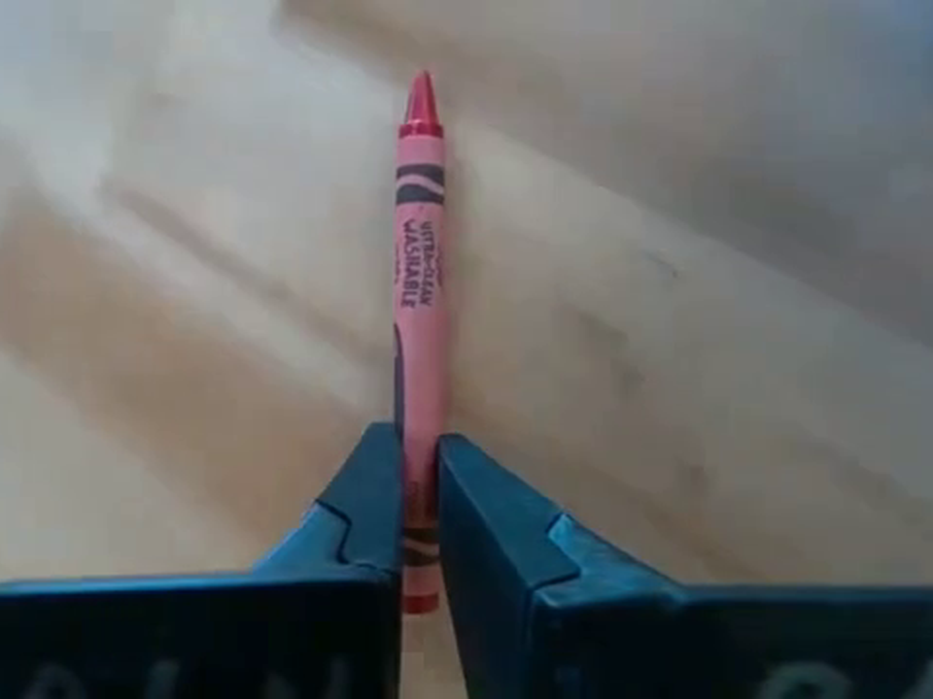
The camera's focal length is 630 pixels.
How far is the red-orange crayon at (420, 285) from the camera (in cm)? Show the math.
Physical size: about 9.6 cm
Opposite edges: (420, 72), (420, 612)
Size in pixels = 612 - 72 = 540 px
Distance from the camera = focal length * physical size / size in pixels = 630 * 9.6 / 540 = 11.2 cm
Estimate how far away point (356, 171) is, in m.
0.12
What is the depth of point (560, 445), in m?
0.11
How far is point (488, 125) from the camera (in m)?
0.11
